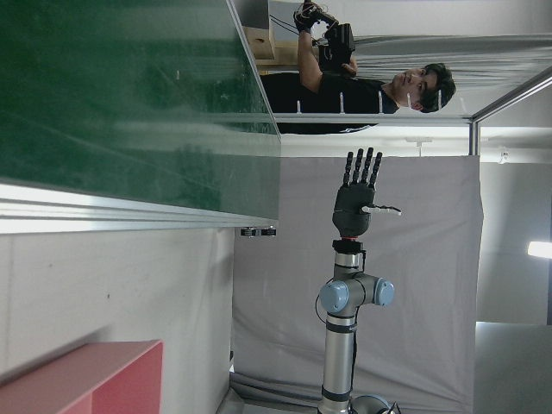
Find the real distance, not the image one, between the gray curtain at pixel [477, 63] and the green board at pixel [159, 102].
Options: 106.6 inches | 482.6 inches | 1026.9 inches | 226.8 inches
106.6 inches
